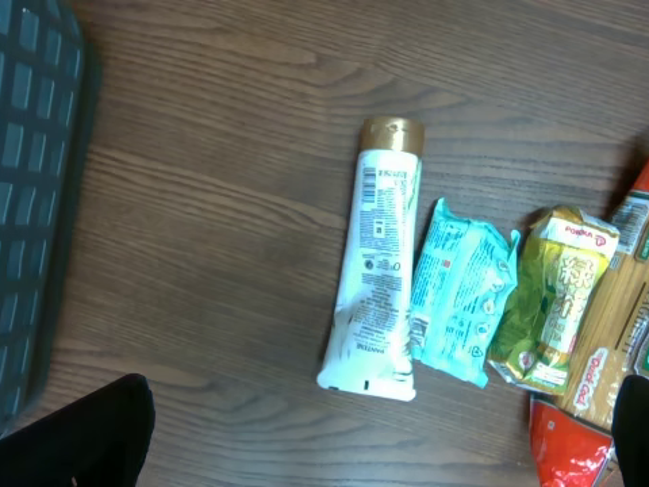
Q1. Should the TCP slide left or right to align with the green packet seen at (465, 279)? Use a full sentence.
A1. To center on the green packet seen at (465, 279), the arm must translate right.

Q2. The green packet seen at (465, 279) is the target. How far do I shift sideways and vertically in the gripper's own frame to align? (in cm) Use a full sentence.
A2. The in-plane displacement from the gripper axis to the green packet seen at (465, 279) amounts to 6.9 centimetres to the right and 10.2 centimetres down.

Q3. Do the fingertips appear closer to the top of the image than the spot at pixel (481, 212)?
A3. No.

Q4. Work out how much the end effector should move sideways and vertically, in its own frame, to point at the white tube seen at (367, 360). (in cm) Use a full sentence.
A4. To center the white tube seen at (367, 360) on the tool axis, the gripper moves 0.7 centimetres to the left and 15.2 centimetres down.

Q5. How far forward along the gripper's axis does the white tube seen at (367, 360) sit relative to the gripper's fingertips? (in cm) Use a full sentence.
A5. To be level with the white tube seen at (367, 360), the gripper must still advance 18.9 centimetres.

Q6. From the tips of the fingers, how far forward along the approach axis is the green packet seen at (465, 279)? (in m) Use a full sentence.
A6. The approach depth from the fingertips to the green packet seen at (465, 279) is about 0.223 metres.

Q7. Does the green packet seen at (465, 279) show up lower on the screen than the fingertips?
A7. No.

